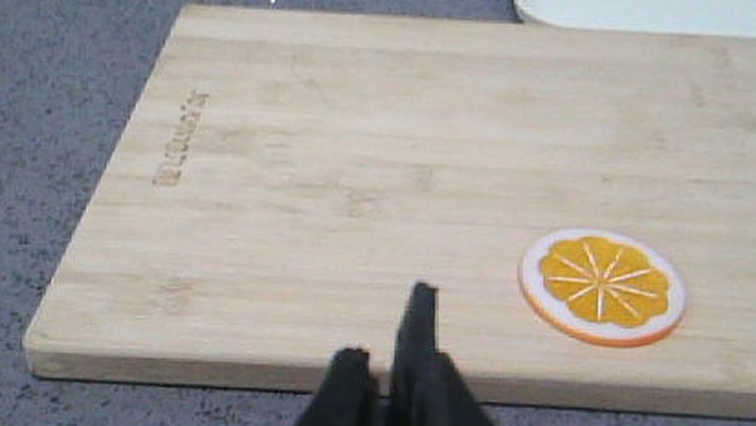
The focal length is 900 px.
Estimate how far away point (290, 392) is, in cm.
30.2
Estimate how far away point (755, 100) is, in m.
0.428
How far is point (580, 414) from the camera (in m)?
0.299
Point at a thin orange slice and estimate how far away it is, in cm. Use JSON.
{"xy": [602, 287], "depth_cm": 31.8}
